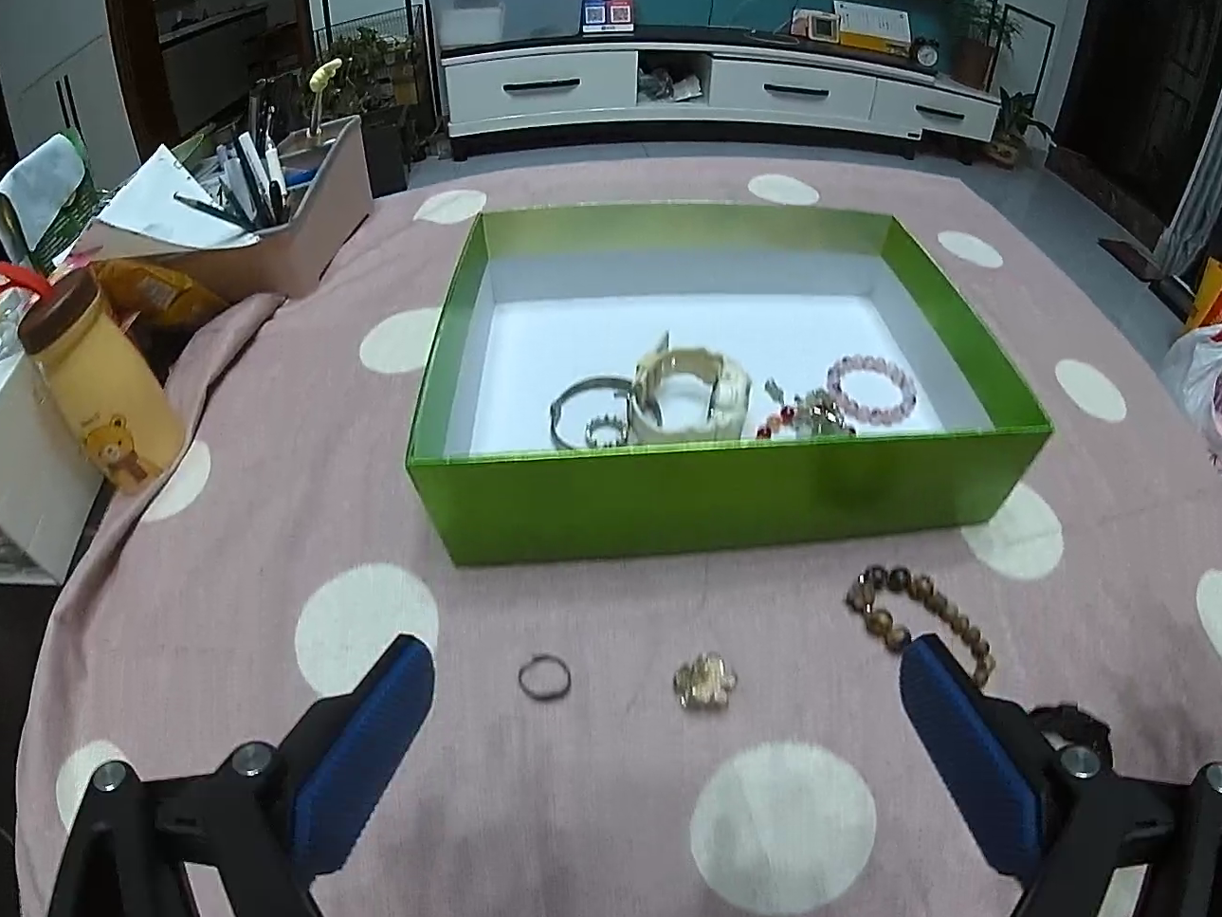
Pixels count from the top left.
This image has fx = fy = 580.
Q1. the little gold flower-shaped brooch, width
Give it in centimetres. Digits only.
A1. 2.5

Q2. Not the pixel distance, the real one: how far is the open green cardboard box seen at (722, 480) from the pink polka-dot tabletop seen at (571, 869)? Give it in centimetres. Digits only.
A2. 15.8

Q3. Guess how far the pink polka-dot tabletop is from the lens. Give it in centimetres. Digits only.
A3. 17.3

